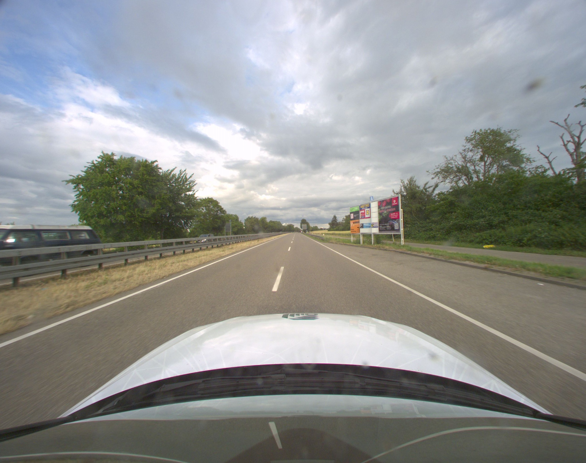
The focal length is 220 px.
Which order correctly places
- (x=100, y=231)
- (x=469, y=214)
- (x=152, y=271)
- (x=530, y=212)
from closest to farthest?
(x=152, y=271) < (x=100, y=231) < (x=530, y=212) < (x=469, y=214)

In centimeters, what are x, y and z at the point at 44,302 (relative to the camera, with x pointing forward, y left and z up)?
(472, 544, -153)

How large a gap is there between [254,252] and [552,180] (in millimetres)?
20237

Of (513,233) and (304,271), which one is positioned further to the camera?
(513,233)

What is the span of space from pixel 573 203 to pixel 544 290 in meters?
12.3

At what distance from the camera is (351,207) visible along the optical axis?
77.3ft

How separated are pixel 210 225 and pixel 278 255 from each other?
41.0 meters

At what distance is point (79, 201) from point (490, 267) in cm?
3242

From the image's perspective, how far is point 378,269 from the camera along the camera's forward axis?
8.60 meters

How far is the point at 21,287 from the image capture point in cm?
614

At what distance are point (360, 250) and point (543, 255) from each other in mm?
9262

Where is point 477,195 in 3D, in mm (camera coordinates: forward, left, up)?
(21302, -17515, 3302)

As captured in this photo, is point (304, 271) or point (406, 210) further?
point (406, 210)

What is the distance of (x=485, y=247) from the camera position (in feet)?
43.8

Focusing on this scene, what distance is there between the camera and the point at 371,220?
19.9m

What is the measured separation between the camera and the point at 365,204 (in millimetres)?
20810

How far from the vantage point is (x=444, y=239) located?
1890cm

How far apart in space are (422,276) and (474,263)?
2966 millimetres

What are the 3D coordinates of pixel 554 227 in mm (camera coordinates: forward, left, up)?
(11418, -13381, 164)

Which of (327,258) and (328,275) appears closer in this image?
(328,275)

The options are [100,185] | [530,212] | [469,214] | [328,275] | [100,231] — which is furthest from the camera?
[100,185]

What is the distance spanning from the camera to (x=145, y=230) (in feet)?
95.1

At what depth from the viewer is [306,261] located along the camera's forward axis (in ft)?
36.9
